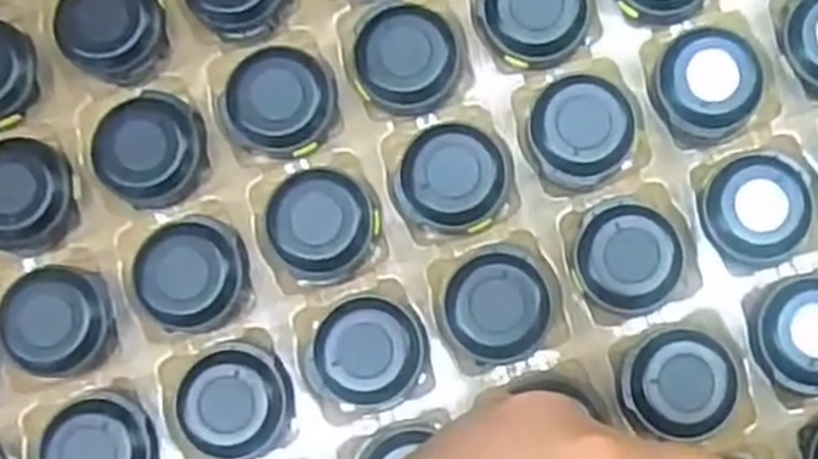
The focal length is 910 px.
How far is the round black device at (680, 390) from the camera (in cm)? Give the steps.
Endpoints: (623, 384), (737, 384)
True size ~ 3.0 cm
Size in pixels = 737 - 623 = 114 px
Depth = focal length * true size / size in pixels = 910 * 3.0 / 114 = 23.9 cm
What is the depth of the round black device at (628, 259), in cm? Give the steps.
Endpoints: (630, 204), (630, 313)
True size ~ 2.8 cm
Size in pixels = 313 - 204 = 109 px
Depth = focal length * true size / size in pixels = 910 * 2.8 / 109 = 23.4 cm
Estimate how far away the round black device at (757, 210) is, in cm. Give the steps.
Endpoints: (701, 209), (811, 209)
True size ~ 2.9 cm
Size in pixels = 811 - 701 = 110 px
Depth = focal length * true size / size in pixels = 910 * 2.9 / 110 = 24.0 cm
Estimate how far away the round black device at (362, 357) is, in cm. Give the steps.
Endpoints: (313, 351), (423, 351)
True size ~ 2.9 cm
Size in pixels = 423 - 313 = 110 px
Depth = focal length * true size / size in pixels = 910 * 2.9 / 110 = 24.0 cm
